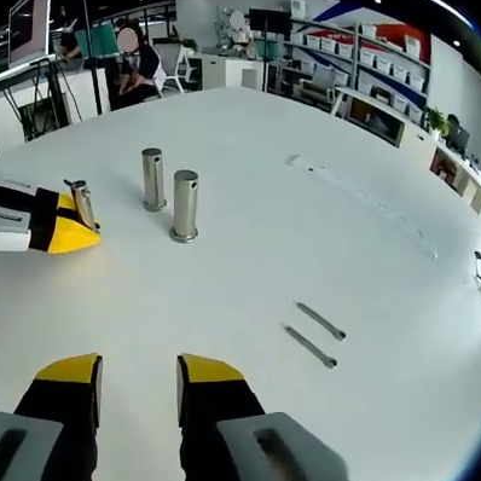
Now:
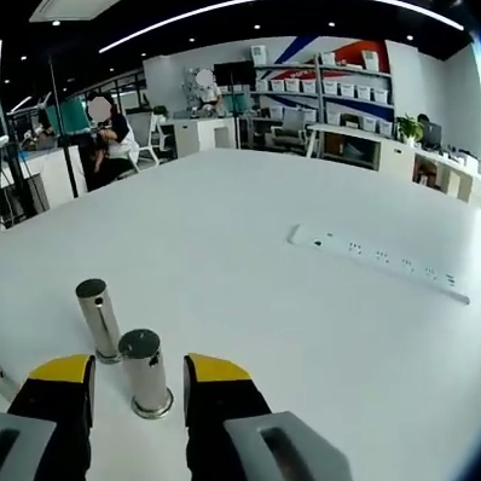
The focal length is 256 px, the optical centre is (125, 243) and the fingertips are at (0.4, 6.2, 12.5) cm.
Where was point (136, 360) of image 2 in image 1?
[183, 184]
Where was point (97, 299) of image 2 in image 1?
[156, 157]
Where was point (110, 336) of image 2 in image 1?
[158, 189]
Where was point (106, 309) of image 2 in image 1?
[159, 169]
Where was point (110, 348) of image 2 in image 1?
[156, 201]
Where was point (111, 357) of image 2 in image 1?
[156, 208]
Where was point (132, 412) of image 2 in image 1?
[168, 238]
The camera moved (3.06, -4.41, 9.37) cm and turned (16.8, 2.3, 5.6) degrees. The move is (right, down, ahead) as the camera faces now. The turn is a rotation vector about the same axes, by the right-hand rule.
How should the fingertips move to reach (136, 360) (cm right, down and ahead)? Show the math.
In image 1: (183, 184)
Lens distortion: too large to triangulate
Estimated depth ≈ 10.4 cm
Right of the camera ≈ 0.5 cm
Down from the camera ≈ 5.1 cm
Offset = (right, down, depth) - fingertips = (0.5, 5.1, 10.4) - (0.4, 6.2, 12.5) = (0.1, -1.1, -2.1) cm
Would the fingertips close on that exact spot? maybe
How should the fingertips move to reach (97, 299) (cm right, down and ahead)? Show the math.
In image 1: (156, 157)
Lens distortion: too large to triangulate
Estimated depth ≈ 14.7 cm
Right of the camera = (x - centre x) · depth / focal length = (97 - 125) · 14.7 / 256 = -1.6 cm
Down from the camera = (y - centre y) · depth / focal length = (299 - 243) · 14.7 / 256 = 3.2 cm
Offset = (right, down, depth) - fingertips = (-1.6, 3.2, 14.7) - (0.4, 6.2, 12.5) = (-2.0, -3.0, 2.2) cm
Would the fingertips close on that exact spot? no
